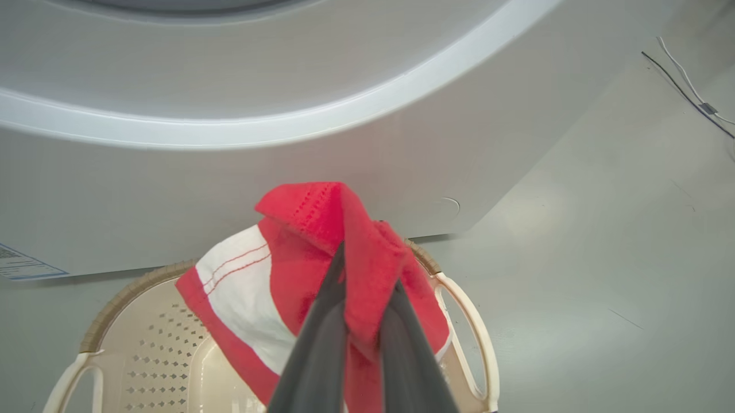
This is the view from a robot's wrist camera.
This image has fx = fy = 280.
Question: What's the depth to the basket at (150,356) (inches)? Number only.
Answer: 9.0

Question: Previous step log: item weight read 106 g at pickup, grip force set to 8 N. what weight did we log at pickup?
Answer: The logged weight at pickup was 106 g.

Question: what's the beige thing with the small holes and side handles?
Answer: It's a plastic basket.

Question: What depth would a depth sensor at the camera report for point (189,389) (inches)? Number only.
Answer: 10.6

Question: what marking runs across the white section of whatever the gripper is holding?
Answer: Thin red lines that look like stitching run across it.

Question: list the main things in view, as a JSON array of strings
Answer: ["red and white cloth", "beige basket", "gripper fingers", "front-loading appliance", "black cable", "white cable", "floor"]

